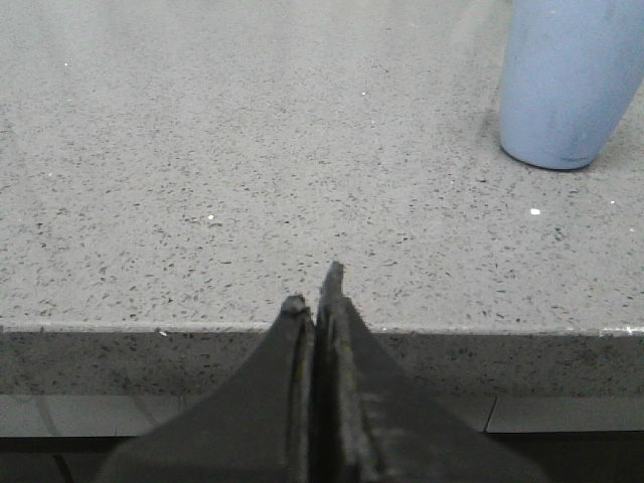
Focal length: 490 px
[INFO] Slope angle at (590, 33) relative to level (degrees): 81
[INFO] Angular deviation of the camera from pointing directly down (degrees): 53
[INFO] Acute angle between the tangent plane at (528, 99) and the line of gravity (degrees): 7
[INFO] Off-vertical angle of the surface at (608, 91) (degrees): 10
